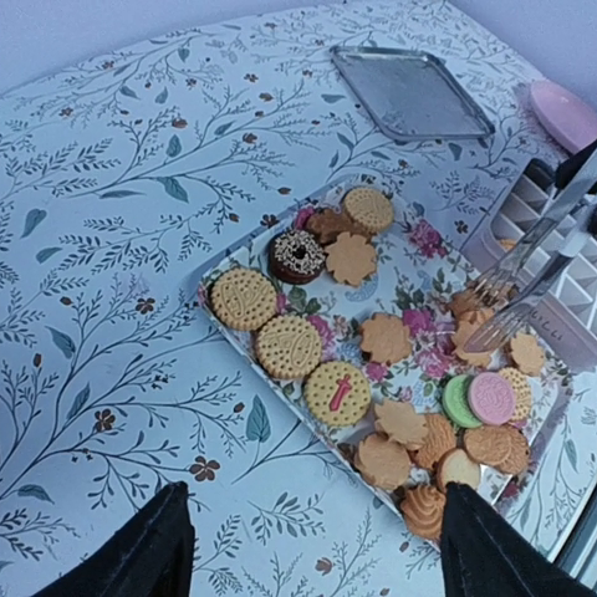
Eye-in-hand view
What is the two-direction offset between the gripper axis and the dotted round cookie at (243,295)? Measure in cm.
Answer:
Left: 5.5 centimeters, down: 4.7 centimeters
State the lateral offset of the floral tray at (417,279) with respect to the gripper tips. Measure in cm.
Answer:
Right: 8.8 centimeters
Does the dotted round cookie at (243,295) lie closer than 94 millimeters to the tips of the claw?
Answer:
No
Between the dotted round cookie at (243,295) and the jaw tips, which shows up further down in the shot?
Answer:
The jaw tips
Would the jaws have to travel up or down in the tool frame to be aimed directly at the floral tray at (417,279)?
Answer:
Down
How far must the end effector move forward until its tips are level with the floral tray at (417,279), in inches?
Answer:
About 10.8 inches
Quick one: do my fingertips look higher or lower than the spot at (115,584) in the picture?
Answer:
Higher
